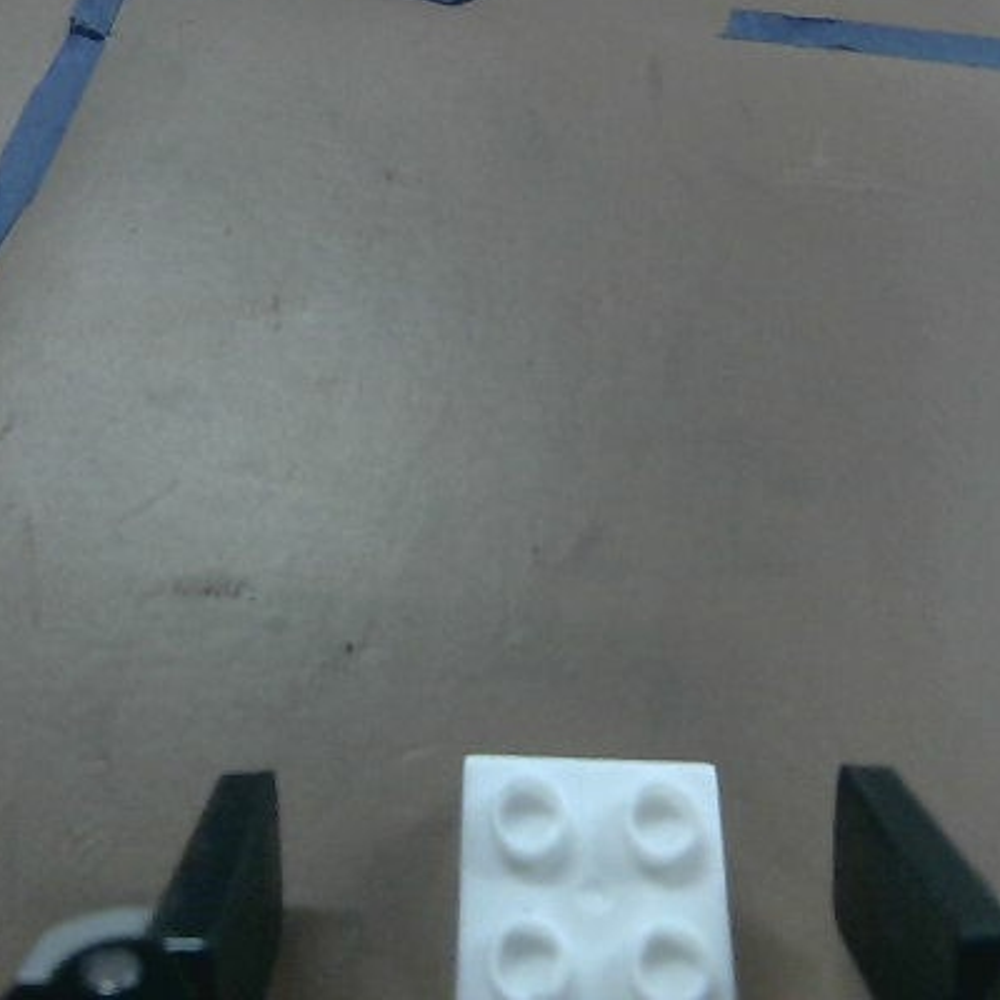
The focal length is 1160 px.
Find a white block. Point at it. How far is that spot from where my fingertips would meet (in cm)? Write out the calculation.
Where the fingertips would meet: at (555, 826), depth: about 16.0 cm
White block: at (593, 856), depth: about 13.9 cm
Forward = object depth - fingertip depth = 13.9 - 16.0 = -2.1 cm
Right of the fingertips: about 0.3 cm
Down from the fingertips: about -0.4 cm
Total distance = sqrt(forward^2 + right^2 + down^2) = sqrt((-2.1)^2 + 0.3^2 + (-0.4)^2) = 2.2 cm
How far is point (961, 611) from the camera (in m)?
0.178
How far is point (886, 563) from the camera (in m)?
0.182
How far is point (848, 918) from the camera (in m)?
0.112
